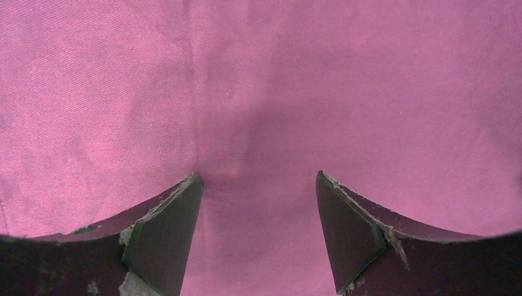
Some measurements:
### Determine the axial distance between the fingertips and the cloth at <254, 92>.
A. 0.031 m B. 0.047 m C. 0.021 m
A. 0.031 m

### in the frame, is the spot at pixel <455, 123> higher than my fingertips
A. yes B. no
A. yes

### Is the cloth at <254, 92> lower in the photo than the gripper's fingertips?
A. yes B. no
B. no

